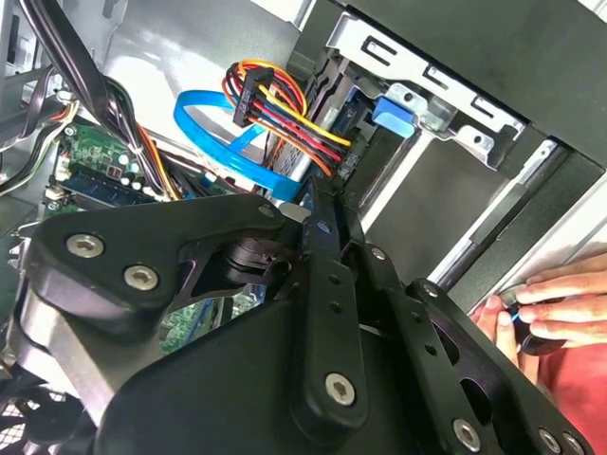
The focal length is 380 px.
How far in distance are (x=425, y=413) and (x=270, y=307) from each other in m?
0.037

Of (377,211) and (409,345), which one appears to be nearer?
(409,345)

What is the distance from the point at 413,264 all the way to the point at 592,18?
142 mm

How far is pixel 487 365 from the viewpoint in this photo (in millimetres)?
96

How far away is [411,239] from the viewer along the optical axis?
24.2 centimetres

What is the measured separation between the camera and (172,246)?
8.0 cm

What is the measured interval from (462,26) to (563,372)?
67.7 cm

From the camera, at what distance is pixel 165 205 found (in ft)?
0.299

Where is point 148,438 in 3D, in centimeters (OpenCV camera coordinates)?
(-2.1, 2.9, 5.0)

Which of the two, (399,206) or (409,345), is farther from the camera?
(399,206)

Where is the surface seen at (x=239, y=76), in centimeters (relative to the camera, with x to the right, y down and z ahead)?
(-2.6, -6.4, 15.9)

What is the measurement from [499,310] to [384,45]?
360 mm

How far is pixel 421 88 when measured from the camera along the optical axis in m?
0.143

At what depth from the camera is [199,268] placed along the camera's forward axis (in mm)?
96

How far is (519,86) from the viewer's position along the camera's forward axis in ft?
0.429

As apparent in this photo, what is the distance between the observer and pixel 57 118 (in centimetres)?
25.9

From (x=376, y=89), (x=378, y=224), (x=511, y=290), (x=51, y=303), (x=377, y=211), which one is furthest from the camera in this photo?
(x=511, y=290)

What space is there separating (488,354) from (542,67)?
0.326 ft

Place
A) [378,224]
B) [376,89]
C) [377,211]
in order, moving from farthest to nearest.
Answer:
1. [378,224]
2. [377,211]
3. [376,89]

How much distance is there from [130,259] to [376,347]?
0.186ft

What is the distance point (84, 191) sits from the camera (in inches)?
11.02

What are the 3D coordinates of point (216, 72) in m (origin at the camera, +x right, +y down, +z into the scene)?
(-0.065, -0.117, 0.285)

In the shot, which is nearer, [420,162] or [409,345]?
[409,345]
